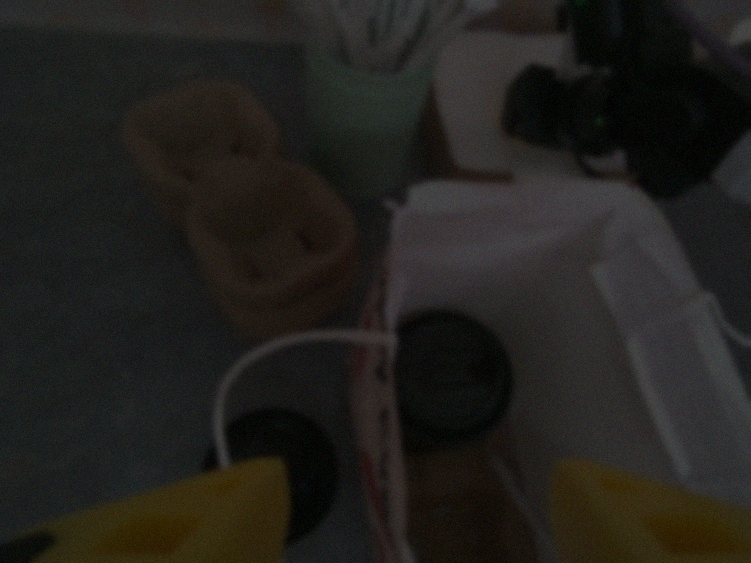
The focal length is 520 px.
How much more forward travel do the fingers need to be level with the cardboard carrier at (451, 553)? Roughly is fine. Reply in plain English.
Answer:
Approx. 197 millimeters.
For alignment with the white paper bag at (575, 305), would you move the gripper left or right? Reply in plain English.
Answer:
Right, I think.
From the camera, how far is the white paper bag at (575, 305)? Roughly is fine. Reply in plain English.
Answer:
About 291 millimeters from the camera.
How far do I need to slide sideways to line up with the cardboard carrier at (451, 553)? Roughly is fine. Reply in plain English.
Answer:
Best guess: 26 millimeters right.
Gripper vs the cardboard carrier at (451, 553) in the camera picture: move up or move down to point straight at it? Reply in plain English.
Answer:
Down, in its own frame.
